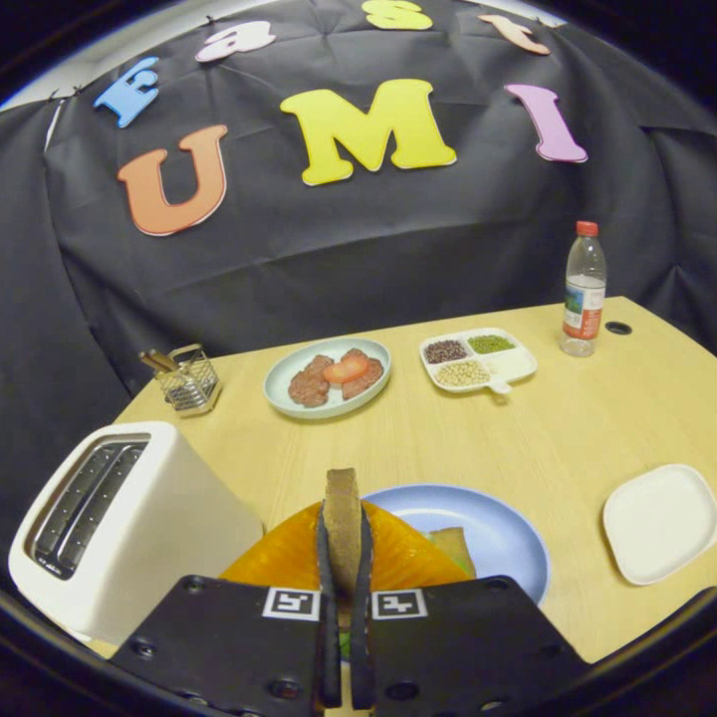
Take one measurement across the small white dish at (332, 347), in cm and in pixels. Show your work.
True size ~ 20.6 cm
Edge pixels: (265, 394), (390, 363)
Size in pixels = sqrt((390 - 265)**2 + (394 - 363)**2) = 129 px
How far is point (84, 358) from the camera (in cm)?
64.6
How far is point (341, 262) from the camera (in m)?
0.704
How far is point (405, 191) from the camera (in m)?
0.623
